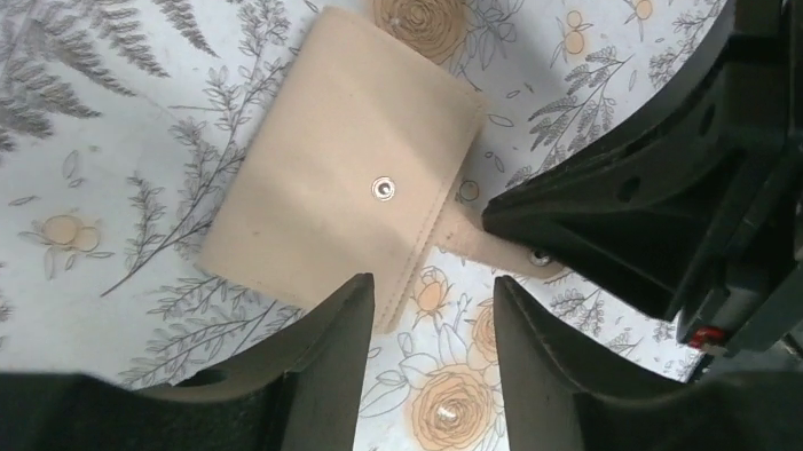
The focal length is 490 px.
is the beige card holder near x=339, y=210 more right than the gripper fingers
no
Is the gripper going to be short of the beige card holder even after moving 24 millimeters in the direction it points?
yes
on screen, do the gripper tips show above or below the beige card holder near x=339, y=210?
below
